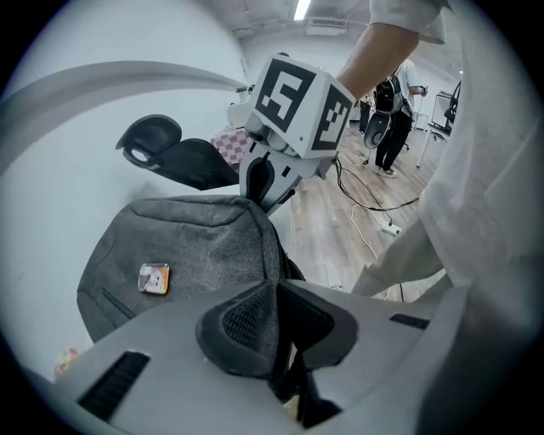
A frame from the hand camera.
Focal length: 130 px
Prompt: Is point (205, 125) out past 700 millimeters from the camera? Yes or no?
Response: Yes.

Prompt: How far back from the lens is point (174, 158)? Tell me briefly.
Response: Estimated at 378 millimeters.

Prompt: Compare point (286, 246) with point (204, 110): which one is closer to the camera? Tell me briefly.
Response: point (286, 246)

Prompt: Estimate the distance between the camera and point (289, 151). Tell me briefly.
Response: 118 millimeters, roughly.

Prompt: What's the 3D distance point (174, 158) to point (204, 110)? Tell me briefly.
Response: approx 1256 millimeters

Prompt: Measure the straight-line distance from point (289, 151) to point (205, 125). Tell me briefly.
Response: Approximately 1554 millimeters.

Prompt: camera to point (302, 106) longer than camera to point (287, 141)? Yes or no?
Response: No.

